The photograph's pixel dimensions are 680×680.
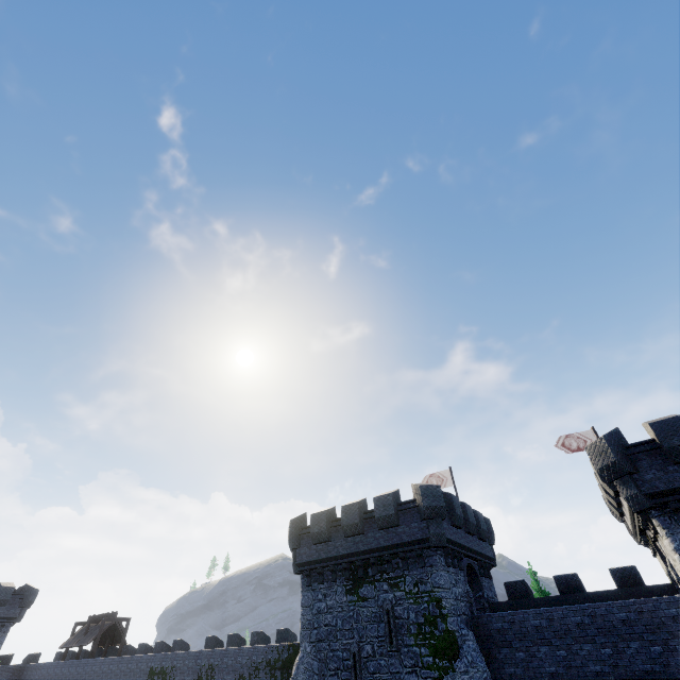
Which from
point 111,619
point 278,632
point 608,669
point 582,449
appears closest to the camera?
point 608,669

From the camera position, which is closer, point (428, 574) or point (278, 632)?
point (428, 574)

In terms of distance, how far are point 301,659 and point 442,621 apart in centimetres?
894

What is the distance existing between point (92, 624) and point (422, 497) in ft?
148

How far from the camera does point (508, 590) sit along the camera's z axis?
21641 millimetres

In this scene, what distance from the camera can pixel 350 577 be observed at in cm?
2080

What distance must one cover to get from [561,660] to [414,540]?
789cm

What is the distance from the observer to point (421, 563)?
18812mm

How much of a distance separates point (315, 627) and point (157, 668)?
747 inches

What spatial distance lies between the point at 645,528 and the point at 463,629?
10266 millimetres

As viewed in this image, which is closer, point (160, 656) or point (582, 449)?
point (582, 449)

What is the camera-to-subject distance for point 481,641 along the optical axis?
1789cm

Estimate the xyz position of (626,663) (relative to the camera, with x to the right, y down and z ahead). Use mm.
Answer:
(12475, 14095, 14812)

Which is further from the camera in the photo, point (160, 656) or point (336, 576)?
point (160, 656)

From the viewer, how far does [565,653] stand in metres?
16.0

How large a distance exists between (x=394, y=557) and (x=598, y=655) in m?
9.76

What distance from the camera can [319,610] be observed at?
20.8m

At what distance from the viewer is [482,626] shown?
18.2m

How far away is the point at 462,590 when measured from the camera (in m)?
19.4

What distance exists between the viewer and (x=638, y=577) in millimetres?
18781

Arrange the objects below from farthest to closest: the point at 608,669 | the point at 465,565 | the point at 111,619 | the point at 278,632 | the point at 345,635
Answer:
1. the point at 111,619
2. the point at 278,632
3. the point at 465,565
4. the point at 345,635
5. the point at 608,669

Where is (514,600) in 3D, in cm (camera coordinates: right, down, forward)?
(1065, 1590, 2072)

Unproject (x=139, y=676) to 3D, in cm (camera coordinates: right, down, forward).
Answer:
(-1716, 2881, 2912)
